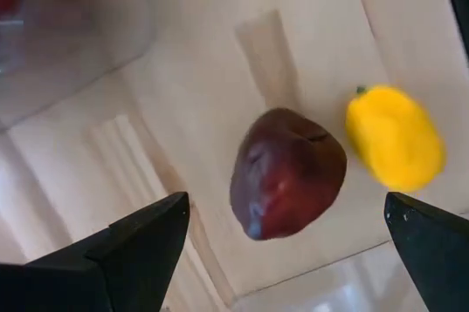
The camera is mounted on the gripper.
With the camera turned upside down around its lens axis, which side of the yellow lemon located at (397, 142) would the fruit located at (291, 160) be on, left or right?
Right.
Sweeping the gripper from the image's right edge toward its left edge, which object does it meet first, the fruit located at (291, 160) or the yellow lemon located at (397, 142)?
The yellow lemon.
